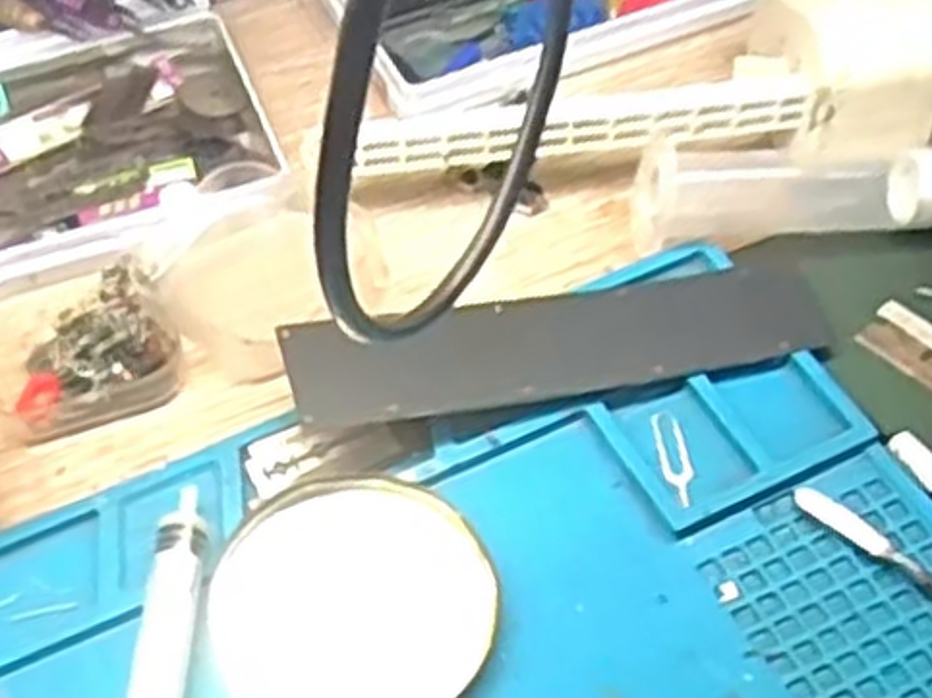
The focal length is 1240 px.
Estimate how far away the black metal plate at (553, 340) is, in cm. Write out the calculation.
Edge pixels: (287, 382), (822, 312)
True size ≈ 16.2 cm
Size in pixels = √((822 - 287)² + (382 - 312)²) = 540 px
Depth = focal length × true size / size in pixels = 1240 × 16.2 / 540 = 37.2 cm
